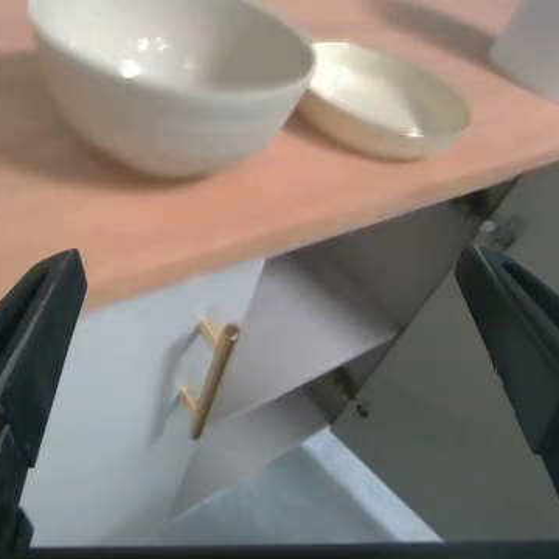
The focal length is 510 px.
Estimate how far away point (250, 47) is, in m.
0.31
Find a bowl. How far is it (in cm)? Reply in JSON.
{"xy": [201, 115], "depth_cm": 21.0}
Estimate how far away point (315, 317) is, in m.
0.75
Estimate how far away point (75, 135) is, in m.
0.29
